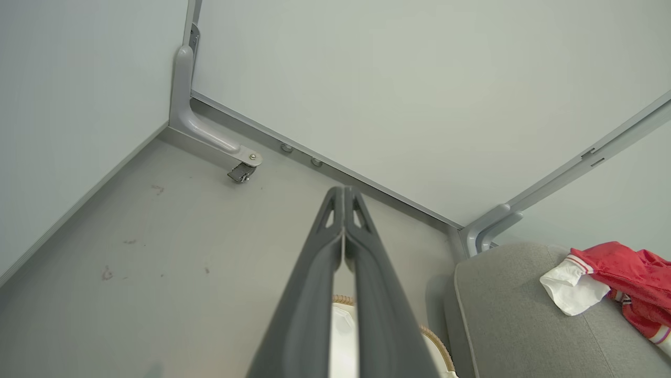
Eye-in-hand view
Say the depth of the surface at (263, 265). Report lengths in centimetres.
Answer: ~53.1 centimeters
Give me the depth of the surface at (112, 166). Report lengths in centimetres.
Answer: ~40.5 centimeters
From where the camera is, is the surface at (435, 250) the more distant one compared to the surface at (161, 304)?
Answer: yes
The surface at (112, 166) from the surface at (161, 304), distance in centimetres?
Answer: ~24.0 centimeters
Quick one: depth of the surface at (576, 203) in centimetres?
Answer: ~75.9 centimeters
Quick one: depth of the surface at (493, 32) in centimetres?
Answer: ~48.7 centimeters
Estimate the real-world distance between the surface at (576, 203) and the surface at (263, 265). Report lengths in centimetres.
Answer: ~92.9 centimeters
